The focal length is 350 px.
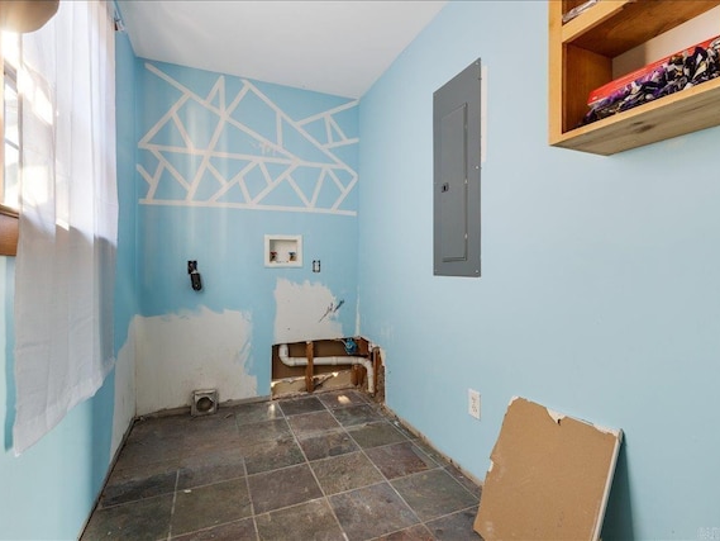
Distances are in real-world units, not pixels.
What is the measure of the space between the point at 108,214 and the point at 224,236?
3.61 ft

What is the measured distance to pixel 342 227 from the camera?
9.77 feet

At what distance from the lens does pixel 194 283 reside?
2500 millimetres

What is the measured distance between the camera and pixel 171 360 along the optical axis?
8.21 ft

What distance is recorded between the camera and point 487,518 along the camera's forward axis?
1.35m

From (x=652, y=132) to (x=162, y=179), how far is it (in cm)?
267

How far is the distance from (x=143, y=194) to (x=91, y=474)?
172cm

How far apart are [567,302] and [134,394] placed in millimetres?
2635

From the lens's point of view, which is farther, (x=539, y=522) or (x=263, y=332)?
(x=263, y=332)

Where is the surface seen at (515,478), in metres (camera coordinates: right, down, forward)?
(0.59, 0.79, 1.33)

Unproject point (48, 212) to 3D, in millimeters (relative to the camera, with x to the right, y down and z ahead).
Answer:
(-827, -154, 930)

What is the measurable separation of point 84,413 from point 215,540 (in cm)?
70

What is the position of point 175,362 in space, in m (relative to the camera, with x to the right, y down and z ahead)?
(-1.33, 0.66, 2.51)

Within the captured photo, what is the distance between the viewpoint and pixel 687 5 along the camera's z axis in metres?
0.89

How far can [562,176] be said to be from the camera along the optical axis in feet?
4.16

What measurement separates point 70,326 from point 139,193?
1.65 meters

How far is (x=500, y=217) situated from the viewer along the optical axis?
1.55m

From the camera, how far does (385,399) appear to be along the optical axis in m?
2.54

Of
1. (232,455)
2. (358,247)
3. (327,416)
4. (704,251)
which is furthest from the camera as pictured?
(358,247)

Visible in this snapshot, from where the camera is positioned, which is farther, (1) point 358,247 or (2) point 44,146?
(1) point 358,247

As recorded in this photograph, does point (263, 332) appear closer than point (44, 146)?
No

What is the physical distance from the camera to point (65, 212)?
108cm

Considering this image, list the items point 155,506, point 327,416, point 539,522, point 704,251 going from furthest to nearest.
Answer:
point 327,416
point 155,506
point 539,522
point 704,251
